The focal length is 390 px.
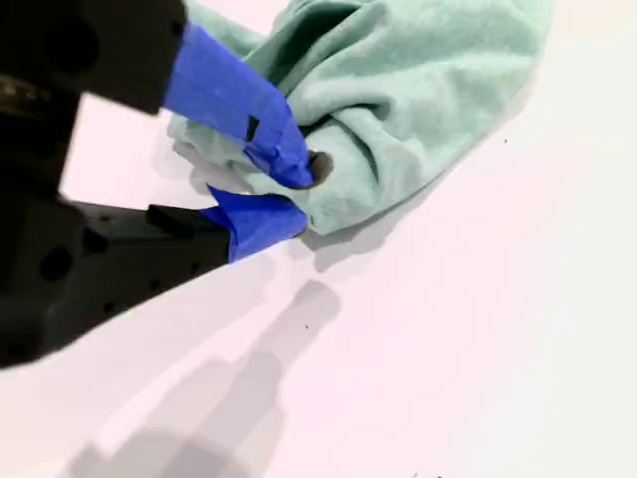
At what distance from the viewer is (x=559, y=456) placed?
86 mm

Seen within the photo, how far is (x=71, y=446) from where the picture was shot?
120 mm

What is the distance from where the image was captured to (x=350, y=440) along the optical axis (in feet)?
0.331

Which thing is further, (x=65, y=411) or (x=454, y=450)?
(x=65, y=411)

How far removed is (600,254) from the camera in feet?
0.366

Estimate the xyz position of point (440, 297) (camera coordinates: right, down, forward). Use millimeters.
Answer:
(35, 16, 117)

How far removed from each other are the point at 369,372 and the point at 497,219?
65mm

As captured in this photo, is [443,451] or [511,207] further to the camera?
[511,207]

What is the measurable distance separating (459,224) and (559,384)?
0.182 feet

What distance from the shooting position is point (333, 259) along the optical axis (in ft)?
0.445

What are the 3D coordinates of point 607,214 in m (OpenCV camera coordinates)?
(0.087, -0.009, 0.118)

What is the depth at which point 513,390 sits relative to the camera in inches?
3.82

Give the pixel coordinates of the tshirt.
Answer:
[418, 90]

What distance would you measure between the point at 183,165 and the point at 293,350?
118 mm

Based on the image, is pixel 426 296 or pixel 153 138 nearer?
pixel 426 296

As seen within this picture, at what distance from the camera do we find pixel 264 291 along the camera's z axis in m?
0.136

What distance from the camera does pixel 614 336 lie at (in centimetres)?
9.8

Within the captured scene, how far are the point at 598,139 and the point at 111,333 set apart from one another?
0.187m
